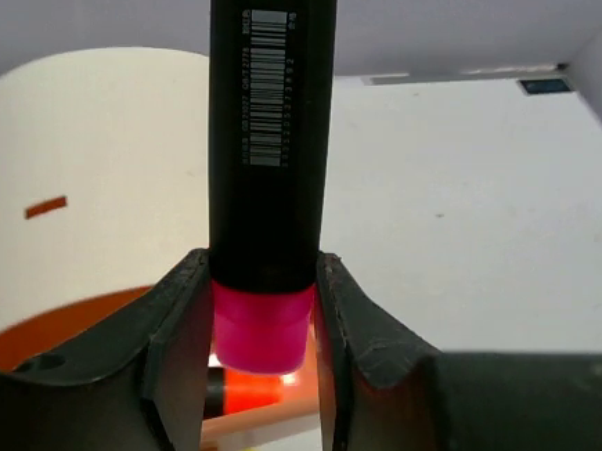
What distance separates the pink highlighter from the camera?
About 4.4 in
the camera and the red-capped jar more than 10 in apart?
Not in view
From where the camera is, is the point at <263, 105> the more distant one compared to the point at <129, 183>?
No
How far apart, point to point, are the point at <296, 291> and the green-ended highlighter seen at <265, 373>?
Not visible
